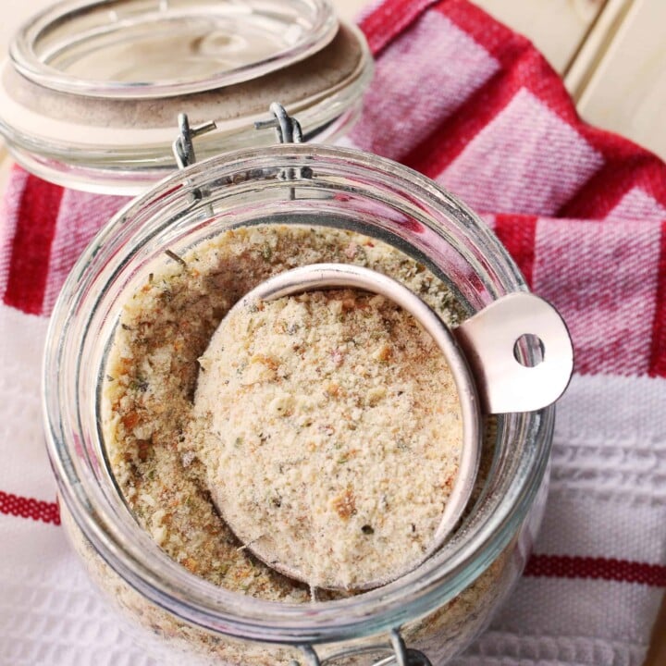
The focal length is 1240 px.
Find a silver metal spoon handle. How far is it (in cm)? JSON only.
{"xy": [502, 357], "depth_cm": 26.0}
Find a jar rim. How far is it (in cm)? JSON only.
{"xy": [262, 610], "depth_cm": 23.8}
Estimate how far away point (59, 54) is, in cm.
35.0
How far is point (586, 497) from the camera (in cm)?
32.8
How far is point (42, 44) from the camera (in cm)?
34.3
